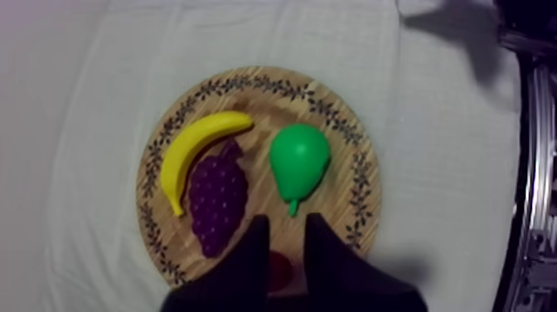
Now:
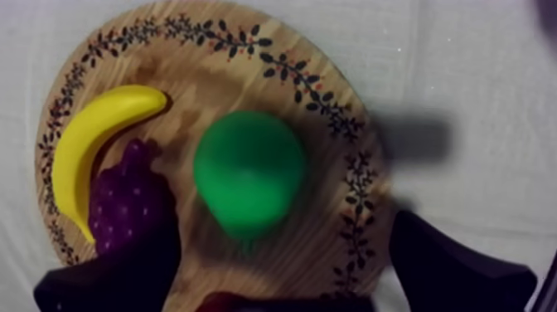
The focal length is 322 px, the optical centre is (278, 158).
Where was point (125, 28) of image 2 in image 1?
[228, 79]
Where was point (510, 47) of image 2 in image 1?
[454, 92]
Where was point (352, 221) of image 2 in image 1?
[357, 193]
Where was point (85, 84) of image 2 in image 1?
[196, 110]
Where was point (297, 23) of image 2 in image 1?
[328, 84]
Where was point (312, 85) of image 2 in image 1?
[335, 116]
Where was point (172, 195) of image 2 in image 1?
[246, 182]
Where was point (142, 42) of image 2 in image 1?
[239, 89]
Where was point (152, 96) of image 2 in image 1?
[243, 117]
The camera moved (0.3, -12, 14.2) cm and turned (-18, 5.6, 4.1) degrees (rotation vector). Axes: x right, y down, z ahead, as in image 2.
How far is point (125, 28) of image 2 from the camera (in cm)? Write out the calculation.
Same point in image 1: (228, 79)
Lens distortion: too large to triangulate
Depth ≈ 21.6 cm
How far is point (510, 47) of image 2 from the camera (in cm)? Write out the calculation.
Same point in image 1: (454, 92)
Lens distortion: too large to triangulate
Depth ≈ 17.9 cm
